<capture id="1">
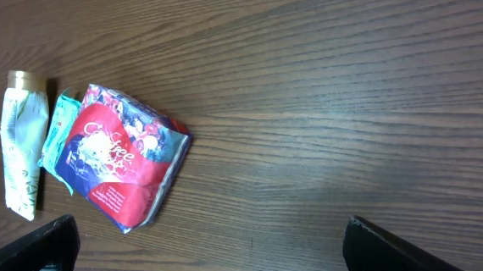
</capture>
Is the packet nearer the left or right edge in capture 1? left
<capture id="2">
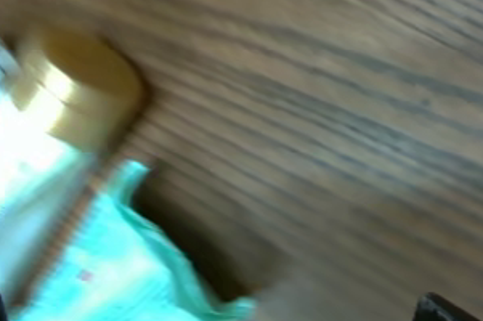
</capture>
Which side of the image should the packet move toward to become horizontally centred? right
